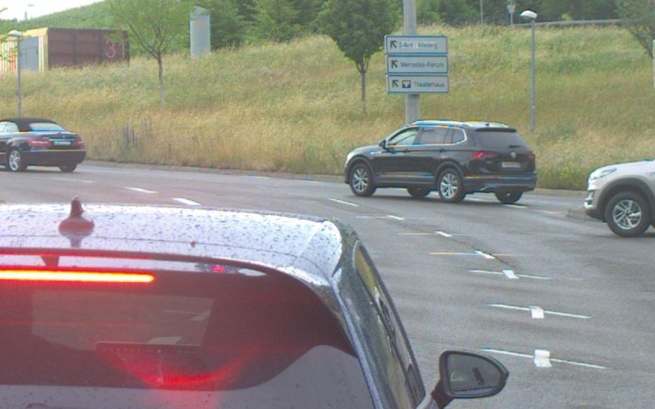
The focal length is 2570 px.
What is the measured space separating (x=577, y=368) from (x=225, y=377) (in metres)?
15.3

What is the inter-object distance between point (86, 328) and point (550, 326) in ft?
62.7

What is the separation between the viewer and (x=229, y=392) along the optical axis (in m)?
4.85

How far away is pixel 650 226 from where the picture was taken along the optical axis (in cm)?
3933

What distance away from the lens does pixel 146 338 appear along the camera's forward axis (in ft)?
16.1

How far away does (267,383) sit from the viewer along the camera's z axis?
4.84 m

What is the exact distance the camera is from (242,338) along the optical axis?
4.96 metres

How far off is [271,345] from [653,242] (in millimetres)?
32156

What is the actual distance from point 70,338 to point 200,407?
1.19ft

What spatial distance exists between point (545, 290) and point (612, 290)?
769 mm

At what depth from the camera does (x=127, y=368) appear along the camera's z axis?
191 inches

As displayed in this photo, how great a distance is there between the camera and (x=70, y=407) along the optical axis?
484 centimetres

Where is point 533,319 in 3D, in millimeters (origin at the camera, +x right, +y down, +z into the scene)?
(1983, 1101, 24869)

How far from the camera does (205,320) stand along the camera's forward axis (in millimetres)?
4954

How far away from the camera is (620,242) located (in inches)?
1451

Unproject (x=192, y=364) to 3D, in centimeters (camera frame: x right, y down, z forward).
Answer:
(-26, 30, 487)

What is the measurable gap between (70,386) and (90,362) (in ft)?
0.50

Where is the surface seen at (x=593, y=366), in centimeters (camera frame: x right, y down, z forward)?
(205, 124, 1998)
